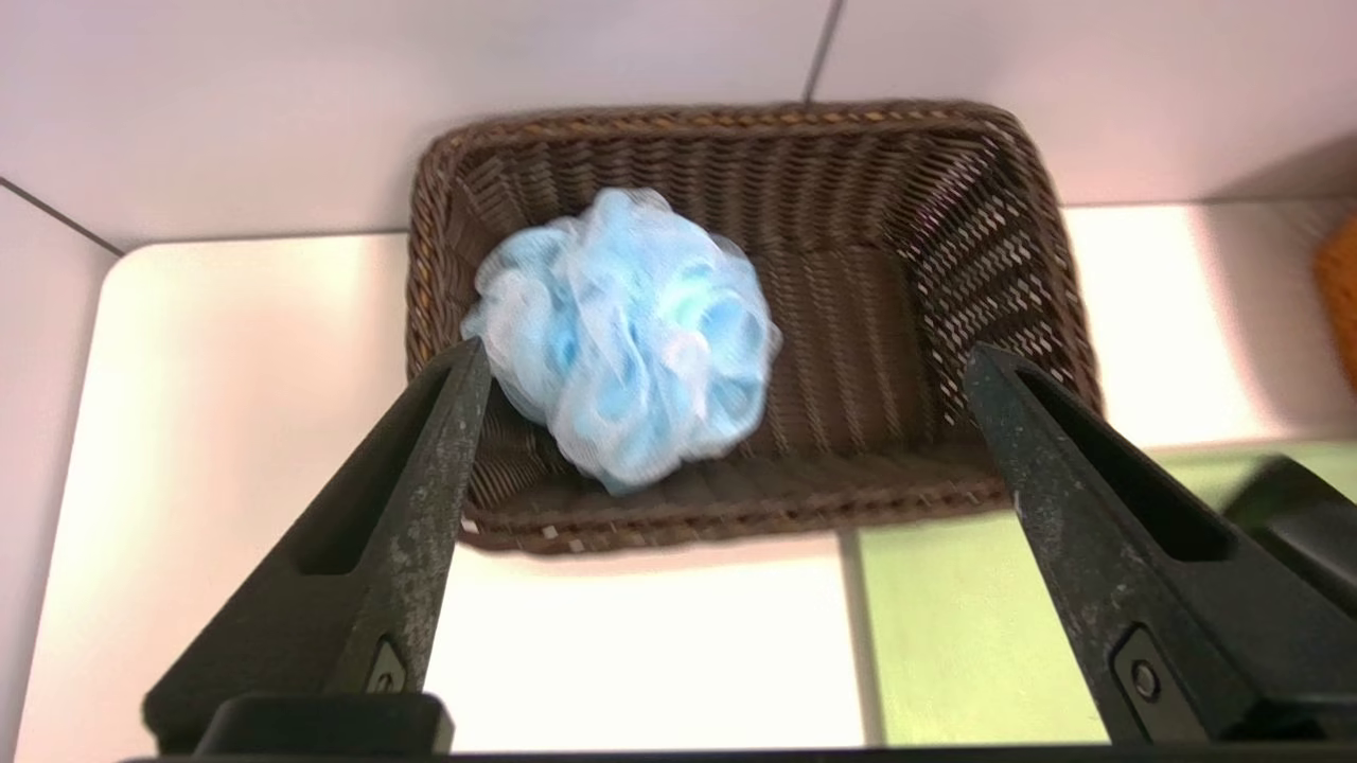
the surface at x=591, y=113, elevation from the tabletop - 11.0 centimetres.
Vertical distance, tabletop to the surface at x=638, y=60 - 13.6 centimetres.
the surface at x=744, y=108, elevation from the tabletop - 10.9 centimetres.
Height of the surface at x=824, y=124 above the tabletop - 10.9 centimetres.
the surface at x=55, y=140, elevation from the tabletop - 9.9 centimetres.
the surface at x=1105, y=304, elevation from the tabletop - 0.0 centimetres.
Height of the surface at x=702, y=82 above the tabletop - 12.1 centimetres.
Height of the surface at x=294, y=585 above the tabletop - 30.8 centimetres.
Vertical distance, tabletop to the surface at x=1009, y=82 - 11.9 centimetres.
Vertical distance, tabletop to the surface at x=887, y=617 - 0.0 centimetres.
